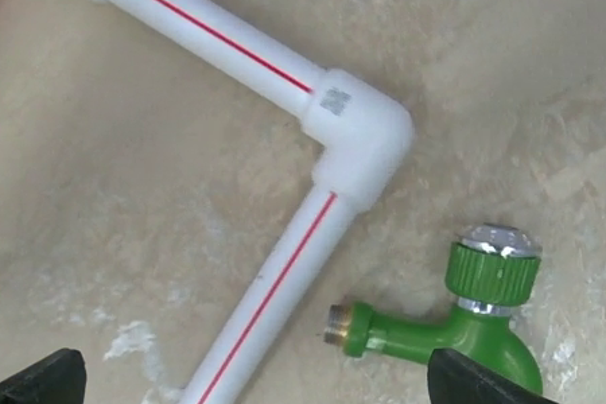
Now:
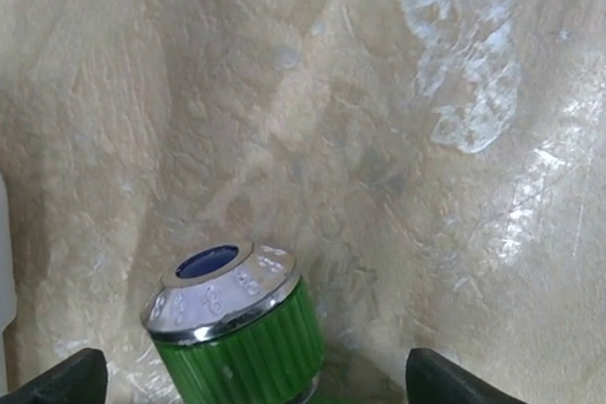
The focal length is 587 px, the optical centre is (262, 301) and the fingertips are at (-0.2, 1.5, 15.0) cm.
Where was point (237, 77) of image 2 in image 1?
[543, 157]
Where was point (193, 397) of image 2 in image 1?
[466, 279]
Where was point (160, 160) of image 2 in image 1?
[482, 175]
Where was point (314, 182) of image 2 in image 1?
[551, 222]
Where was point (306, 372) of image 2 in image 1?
[524, 297]
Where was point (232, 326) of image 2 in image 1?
[517, 255]
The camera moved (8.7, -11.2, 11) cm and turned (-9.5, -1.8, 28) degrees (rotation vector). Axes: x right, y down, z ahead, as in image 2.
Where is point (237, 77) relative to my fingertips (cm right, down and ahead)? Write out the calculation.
In image 1: (543, 157)
Lens distortion: small
Corrected for the turn = (543, 157) rotated by (9.5, 1.8, -28) degrees = (453, -85)
Parallax in x = 453 - 237 = 216 px
Pixels from centre = 453 - 262 = 191 px
Depth = (focal length × move right - pixels from centre × move ahead) / parallax = (587 × 8.7 - 191 × 11) / 216 = (5106.9 - 2101) / 216 = 3005.9 / 216 = 13.9 cm
Right of the camera = (x - centre x) × depth / focal length = (237 - 262) × 13.9 / 587 = -0.6 cm
Down from the camera = (y - centre y) × depth / focal length = (77 - 301) × 13.9 / 587 = -5.3 cm
Offset = (right, down, depth) - fingertips = (-0.6, -5.3, 13.9) - (-0.2, 1.5, 15.0) = (-0.4, -6.8, -1.1) cm
Between the fingers? no
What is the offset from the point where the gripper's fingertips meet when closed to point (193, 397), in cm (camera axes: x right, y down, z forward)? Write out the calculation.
In image 1: (466, 279)
Lens distortion: small
Corrected for the turn = (466, 279) rotated by (9.5, 1.8, -28) degrees = (434, 80)
Parallax in y = 80 - 397 = -317 px
Pixels from centre = 80 - 301 = -221 px
Depth = (focal length × move down - pixels from centre × move ahead) / parallax = (587 × (-11.2) - (-221) × 11) / (-317) = (-6574.4 - (-2431)) / (-317) = -4143.4 / (-317) = 13.1 cm
Right of the camera = (x - centre x) × depth / focal length = (193 - 262) × 13.1 / 587 = -1.5 cm
Down from the camera = (y - centre y) × depth / focal length = (397 - 301) × 13.1 / 587 = 2.1 cm
Offset = (right, down, depth) - fingertips = (-1.5, 2.1, 13.1) - (-0.2, 1.5, 15.0) = (-1.3, 0.6, -1.9) cm
Between the fingers? maybe
